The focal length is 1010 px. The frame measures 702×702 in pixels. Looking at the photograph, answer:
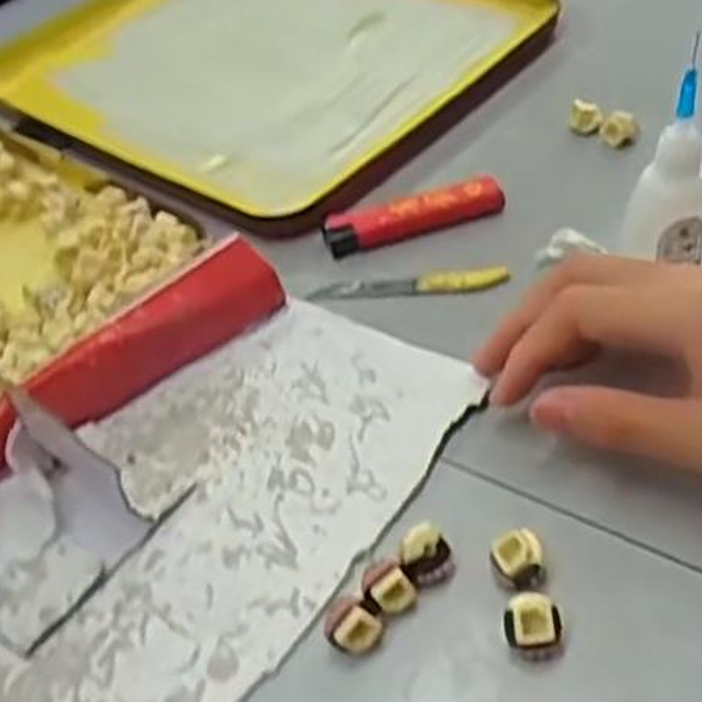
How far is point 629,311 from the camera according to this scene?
1.022 feet

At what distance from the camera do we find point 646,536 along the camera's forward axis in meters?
0.314

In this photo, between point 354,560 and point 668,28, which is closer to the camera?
point 354,560

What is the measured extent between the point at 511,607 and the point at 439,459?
70 millimetres

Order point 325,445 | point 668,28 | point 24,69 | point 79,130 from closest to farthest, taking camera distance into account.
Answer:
point 325,445
point 79,130
point 24,69
point 668,28

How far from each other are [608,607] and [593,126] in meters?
0.251

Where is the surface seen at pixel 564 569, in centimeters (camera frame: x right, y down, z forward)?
(6.6, 6.7, 30.8)

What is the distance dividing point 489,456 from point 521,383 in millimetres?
28

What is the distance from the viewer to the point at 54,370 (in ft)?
1.153

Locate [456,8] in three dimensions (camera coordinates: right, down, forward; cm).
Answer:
(5.9, -19.2, 56.9)

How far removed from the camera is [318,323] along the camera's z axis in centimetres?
39.8

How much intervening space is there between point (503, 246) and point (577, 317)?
117 millimetres

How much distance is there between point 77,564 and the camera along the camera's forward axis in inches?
12.70

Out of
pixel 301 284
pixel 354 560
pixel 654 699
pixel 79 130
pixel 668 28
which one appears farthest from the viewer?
pixel 668 28

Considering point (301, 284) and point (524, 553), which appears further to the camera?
point (301, 284)

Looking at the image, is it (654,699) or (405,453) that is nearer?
(654,699)

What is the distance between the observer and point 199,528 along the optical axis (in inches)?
13.18

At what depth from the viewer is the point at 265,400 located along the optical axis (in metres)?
0.373

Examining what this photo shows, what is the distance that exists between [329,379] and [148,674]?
0.412 ft

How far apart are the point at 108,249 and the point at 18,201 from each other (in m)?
0.067

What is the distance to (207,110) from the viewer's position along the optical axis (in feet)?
1.676

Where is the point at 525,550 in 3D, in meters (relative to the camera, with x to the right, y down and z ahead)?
(0.053, 0.060, 0.301)

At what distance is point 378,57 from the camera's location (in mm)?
547
